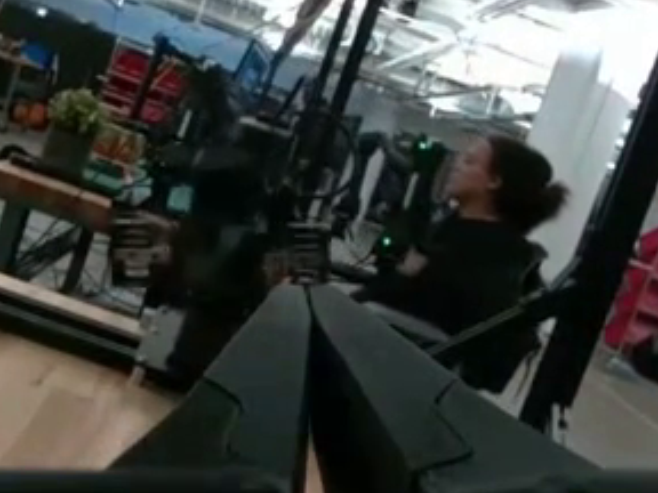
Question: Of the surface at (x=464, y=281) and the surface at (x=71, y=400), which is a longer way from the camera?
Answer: Looks like the surface at (x=464, y=281).

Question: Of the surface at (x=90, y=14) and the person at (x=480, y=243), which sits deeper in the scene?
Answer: The surface at (x=90, y=14) is the farther one.

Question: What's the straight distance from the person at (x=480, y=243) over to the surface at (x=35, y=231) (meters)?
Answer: 1.25 meters

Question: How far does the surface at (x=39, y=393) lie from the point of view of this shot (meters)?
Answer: Its depth is about 0.64 meters.

